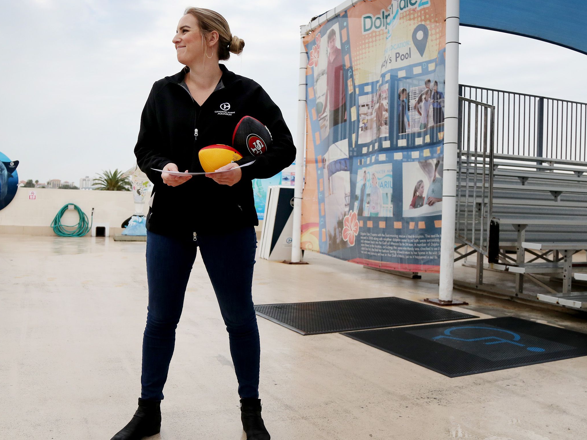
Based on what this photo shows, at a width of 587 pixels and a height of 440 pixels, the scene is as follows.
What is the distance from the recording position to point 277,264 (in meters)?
6.90

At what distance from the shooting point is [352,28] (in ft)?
18.8

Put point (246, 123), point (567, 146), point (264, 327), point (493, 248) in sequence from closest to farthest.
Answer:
point (246, 123)
point (264, 327)
point (493, 248)
point (567, 146)

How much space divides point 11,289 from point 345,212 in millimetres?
3460

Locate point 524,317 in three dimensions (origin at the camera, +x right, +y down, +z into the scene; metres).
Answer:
(1.79, 0.75, 4.01)

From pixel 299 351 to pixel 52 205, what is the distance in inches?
397

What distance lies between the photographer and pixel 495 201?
508 cm

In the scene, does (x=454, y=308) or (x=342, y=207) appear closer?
(x=454, y=308)

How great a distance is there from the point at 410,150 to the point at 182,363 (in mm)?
3122

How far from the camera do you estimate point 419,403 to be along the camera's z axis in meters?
2.14

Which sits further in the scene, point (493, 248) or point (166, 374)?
point (493, 248)

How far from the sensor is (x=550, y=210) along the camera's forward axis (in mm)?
5539

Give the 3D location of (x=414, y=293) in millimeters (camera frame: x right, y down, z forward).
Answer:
(1168, 709, 4972)

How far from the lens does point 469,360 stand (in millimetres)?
2765

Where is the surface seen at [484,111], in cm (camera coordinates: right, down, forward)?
(178, -102, 472)

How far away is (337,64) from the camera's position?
6.04 meters

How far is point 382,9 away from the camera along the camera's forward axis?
5.17 meters

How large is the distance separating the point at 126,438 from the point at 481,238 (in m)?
3.63

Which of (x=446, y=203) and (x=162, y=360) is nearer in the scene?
(x=162, y=360)

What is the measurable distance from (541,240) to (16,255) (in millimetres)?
6532

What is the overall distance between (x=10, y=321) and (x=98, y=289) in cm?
129

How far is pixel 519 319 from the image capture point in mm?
3890

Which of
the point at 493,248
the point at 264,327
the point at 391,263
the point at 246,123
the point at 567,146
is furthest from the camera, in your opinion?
the point at 567,146
